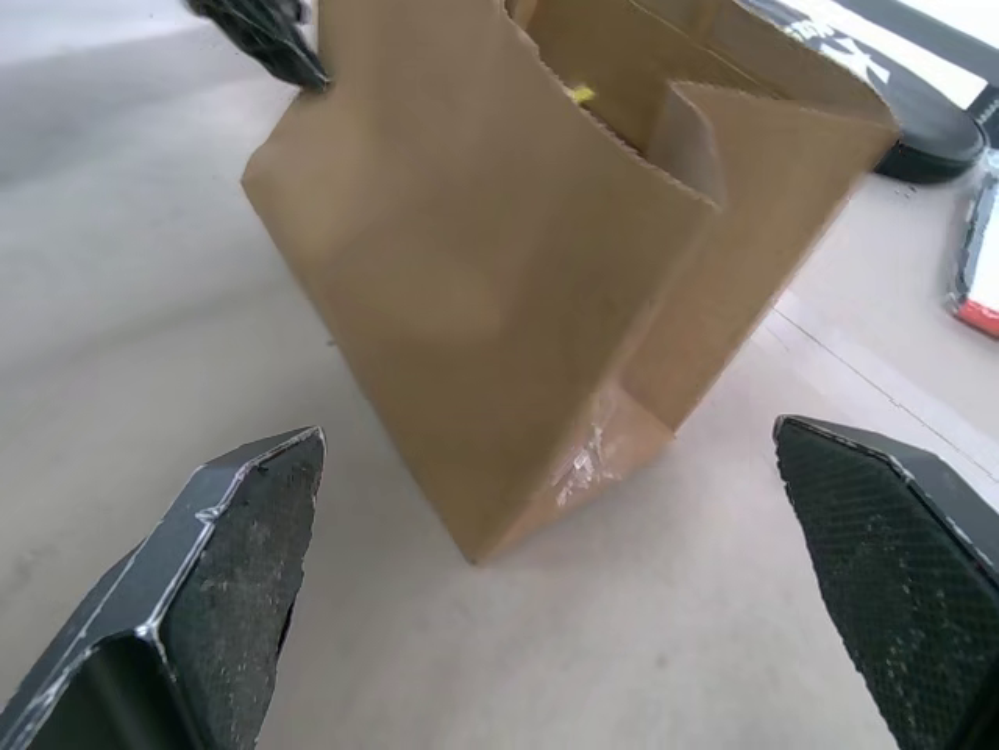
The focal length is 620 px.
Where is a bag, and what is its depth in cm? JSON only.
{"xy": [515, 297], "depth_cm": 15.9}
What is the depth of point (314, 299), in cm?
25.4
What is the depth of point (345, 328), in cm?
23.6
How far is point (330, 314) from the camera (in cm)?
24.4
